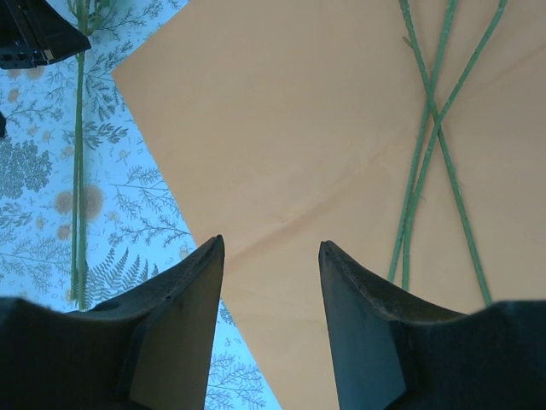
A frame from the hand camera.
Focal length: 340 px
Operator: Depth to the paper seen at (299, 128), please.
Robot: 342 mm.
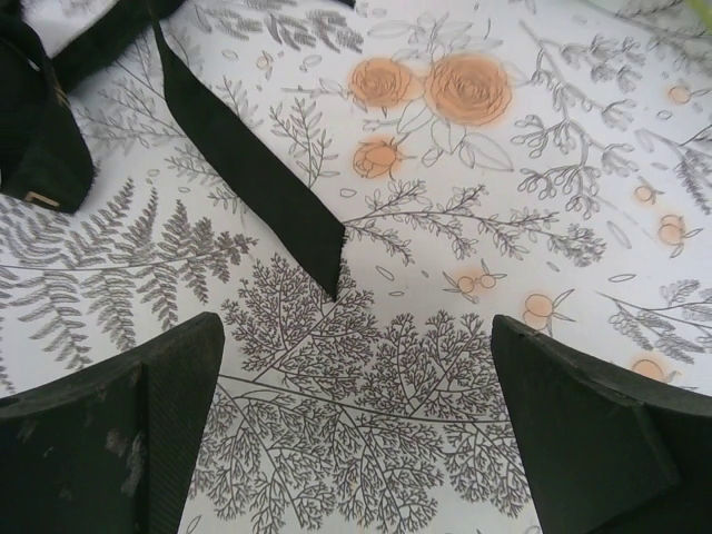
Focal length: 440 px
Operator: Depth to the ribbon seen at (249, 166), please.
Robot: 191 mm.
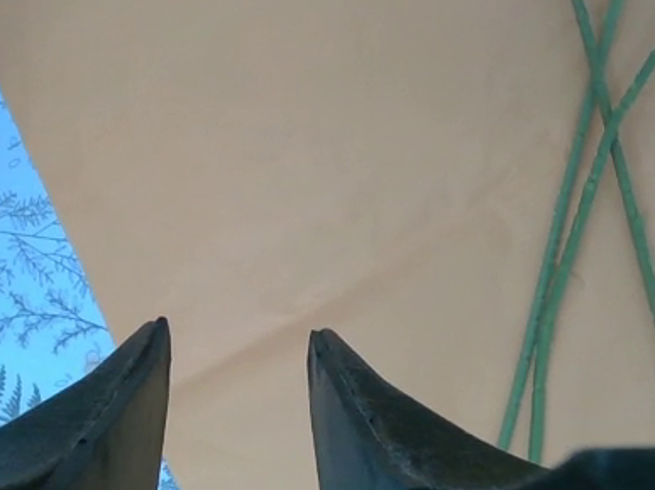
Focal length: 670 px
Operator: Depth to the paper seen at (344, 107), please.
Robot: 345 mm.
